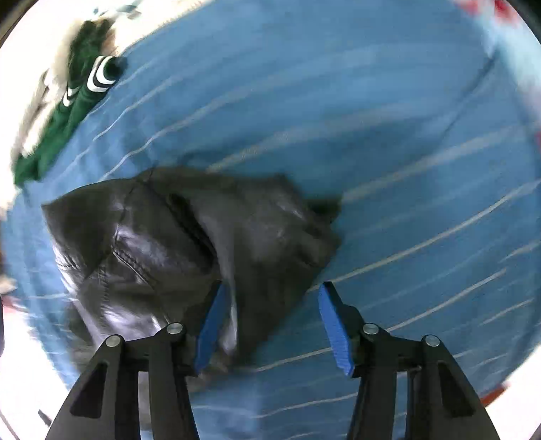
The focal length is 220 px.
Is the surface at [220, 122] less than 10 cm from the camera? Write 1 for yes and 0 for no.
0
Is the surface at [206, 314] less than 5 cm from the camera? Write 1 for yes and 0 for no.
0
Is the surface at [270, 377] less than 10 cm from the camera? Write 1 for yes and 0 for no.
0
